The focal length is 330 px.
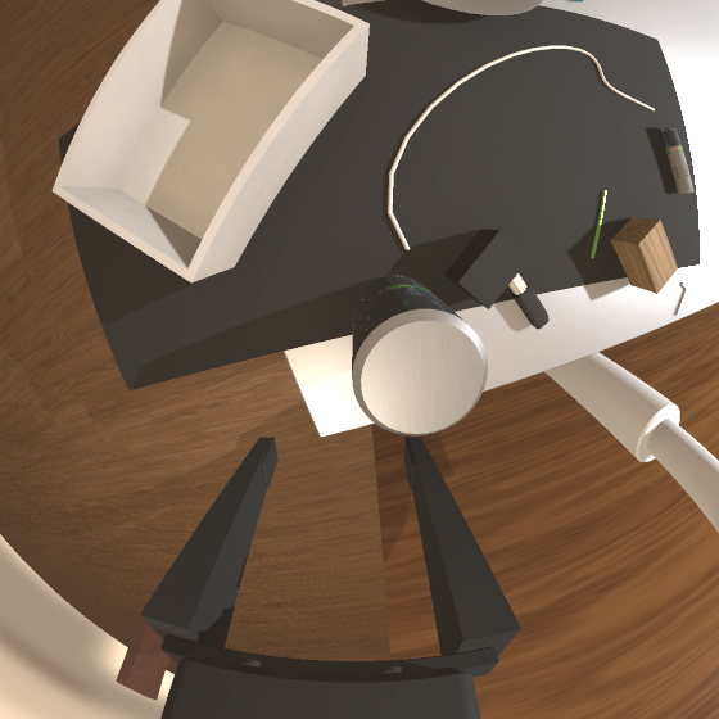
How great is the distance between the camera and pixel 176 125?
19.5cm

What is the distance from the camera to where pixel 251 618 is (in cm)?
165.9

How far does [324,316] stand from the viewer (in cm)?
26.4

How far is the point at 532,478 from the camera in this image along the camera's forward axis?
1.667 feet

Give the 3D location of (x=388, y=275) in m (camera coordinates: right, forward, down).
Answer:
(0.022, 0.248, -0.064)

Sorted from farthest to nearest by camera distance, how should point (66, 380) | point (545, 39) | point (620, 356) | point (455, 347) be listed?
point (66, 380) > point (620, 356) > point (545, 39) > point (455, 347)

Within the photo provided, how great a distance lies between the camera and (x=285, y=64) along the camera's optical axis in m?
0.18

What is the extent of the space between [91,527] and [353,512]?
162.4 cm

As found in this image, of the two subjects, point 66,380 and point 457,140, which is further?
point 66,380

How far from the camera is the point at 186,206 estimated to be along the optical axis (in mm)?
223

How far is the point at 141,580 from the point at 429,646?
2290mm

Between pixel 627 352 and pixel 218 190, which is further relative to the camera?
pixel 627 352

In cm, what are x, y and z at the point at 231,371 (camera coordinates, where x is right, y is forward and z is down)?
(-39.8, 99.0, 3.8)

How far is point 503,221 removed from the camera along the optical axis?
23.5 cm

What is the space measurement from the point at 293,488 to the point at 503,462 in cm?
84.8

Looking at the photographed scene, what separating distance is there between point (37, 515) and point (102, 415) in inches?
61.75

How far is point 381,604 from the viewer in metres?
1.55
